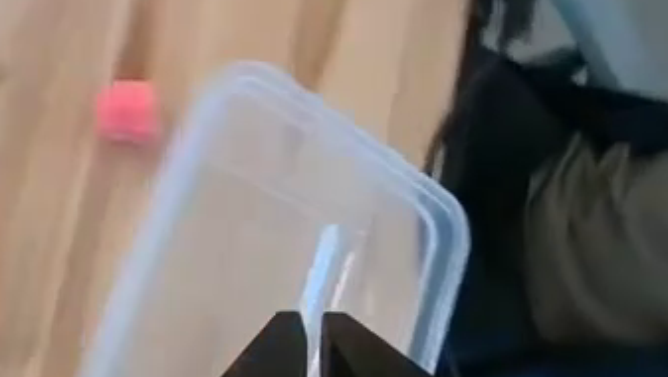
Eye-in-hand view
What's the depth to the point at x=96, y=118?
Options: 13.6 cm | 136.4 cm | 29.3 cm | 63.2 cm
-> 29.3 cm
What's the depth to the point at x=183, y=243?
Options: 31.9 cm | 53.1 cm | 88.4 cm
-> 31.9 cm
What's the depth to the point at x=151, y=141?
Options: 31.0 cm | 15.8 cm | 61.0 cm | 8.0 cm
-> 31.0 cm
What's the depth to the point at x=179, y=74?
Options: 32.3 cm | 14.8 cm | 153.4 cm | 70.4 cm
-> 32.3 cm
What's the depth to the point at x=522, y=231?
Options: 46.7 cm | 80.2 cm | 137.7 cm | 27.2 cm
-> 46.7 cm
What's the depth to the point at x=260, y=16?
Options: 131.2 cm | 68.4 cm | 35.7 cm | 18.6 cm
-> 35.7 cm
